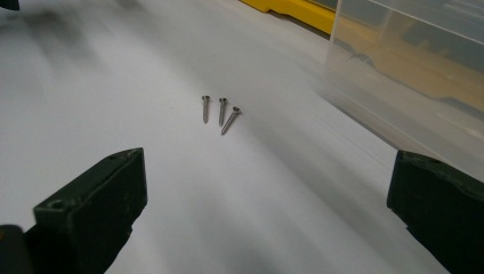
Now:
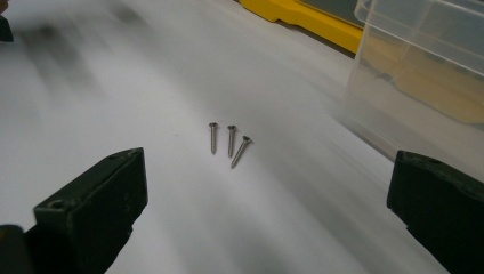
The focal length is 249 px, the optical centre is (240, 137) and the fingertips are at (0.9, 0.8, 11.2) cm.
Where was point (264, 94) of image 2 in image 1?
[253, 72]
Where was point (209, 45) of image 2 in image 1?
[204, 31]
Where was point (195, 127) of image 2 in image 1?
[189, 100]
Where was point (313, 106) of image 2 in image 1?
[298, 83]
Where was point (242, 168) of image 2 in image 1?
[232, 135]
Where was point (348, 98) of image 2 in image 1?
[327, 75]
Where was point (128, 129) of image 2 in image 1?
[126, 103]
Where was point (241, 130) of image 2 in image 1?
[231, 103]
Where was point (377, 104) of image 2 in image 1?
[356, 82]
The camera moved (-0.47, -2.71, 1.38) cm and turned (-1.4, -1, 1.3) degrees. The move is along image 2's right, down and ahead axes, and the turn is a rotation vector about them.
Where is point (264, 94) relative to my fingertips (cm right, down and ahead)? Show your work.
In image 1: (253, 72)
Lens distortion: small
Corrected for the turn = (253, 72) rotated by (1.4, 1, -1.3) degrees = (256, 65)
Parallax in y = 65 - 94 = -29 px
Pixels from centre = 65 - 137 = -72 px
Depth = (focal length · move down - pixels from centre · move ahead) / parallax = (249 · (-2.71) - (-72) · 1.38) / (-29) = (-674.79 - (-99.36)) / (-29) = -575.43 / (-29) = 19.8 cm
Right of the camera = (x - centre x) · depth / focal length = (264 - 240) · 19.8 / 249 = 1.9 cm
Down from the camera = (y - centre y) · depth / focal length = (94 - 137) · 19.8 / 249 = -3.4 cm
Offset = (right, down, depth) - fingertips = (1.9, -3.4, 19.8) - (0.9, 0.8, 11.2) = (1.0, -4.2, 8.6) cm
Between the fingers? no
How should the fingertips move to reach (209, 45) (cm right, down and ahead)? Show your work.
In image 1: (204, 31)
Lens distortion: small
Corrected for the turn = (204, 31) rotated by (1.4, 1, -1.3) degrees = (206, 25)
Parallax in y = 25 - 45 = -20 px
Pixels from centre = 25 - 137 = -112 px
Depth = (focal length · move down - pixels from centre · move ahead) / parallax = (249 · (-2.71) - (-112) · 1.38) / (-20) = (-674.79 - (-154.56)) / (-20) = -520.23 / (-20) = 26.0 cm
Right of the camera = (x - centre x) · depth / focal length = (209 - 240) · 26.0 / 249 = -3.2 cm
Down from the camera = (y - centre y) · depth / focal length = (45 - 137) · 26.0 / 249 = -9.6 cm
Offset = (right, down, depth) - fingertips = (-3.2, -9.6, 26.0) - (0.9, 0.8, 11.2) = (-4.1, -10.4, 14.8) cm
Between the fingers? no
